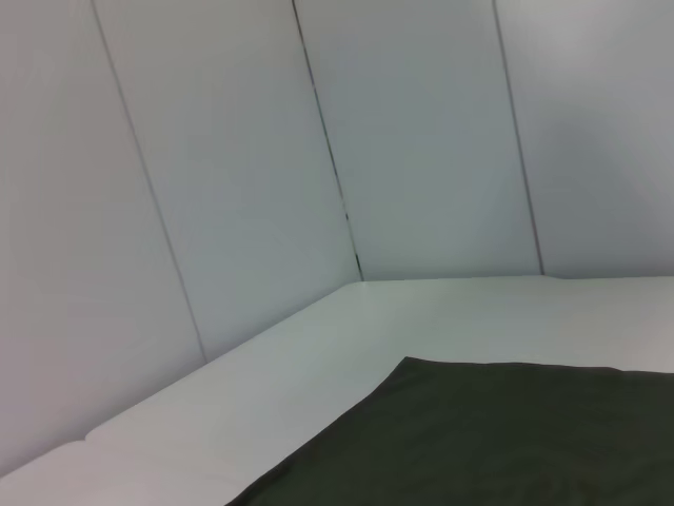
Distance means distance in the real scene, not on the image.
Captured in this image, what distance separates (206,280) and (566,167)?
56.5 cm

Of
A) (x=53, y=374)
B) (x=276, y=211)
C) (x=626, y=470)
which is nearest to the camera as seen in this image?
(x=626, y=470)

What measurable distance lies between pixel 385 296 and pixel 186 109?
44.4 cm

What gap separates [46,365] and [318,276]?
19.67 inches

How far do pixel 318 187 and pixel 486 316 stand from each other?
0.435 m

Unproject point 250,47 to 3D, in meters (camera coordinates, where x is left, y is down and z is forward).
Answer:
(0.156, -0.347, 1.073)

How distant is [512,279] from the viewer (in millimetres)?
1015

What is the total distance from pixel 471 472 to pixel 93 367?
55.7 centimetres

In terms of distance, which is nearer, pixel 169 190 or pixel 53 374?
pixel 53 374

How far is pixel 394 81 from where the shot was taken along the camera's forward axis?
1068mm

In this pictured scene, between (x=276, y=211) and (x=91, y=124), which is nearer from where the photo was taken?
(x=91, y=124)

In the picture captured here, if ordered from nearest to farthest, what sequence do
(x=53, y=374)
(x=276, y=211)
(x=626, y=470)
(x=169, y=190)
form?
(x=626, y=470)
(x=53, y=374)
(x=169, y=190)
(x=276, y=211)

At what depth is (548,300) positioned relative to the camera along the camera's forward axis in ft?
2.906

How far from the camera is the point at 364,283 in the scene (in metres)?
1.222

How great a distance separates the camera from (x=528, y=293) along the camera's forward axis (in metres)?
0.935

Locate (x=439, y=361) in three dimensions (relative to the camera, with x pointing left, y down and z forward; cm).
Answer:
(-11.7, 12.8, 77.5)

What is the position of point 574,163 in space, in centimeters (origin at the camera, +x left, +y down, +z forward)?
(-33.1, -13.1, 91.9)

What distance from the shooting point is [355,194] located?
1197 millimetres

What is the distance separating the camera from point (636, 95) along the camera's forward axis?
839 millimetres

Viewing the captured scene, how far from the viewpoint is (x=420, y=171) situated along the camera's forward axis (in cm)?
108.9

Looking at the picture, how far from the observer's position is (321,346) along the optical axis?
93.7 cm

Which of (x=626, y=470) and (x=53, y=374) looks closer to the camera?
(x=626, y=470)

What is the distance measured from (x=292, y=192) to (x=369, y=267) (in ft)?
0.721
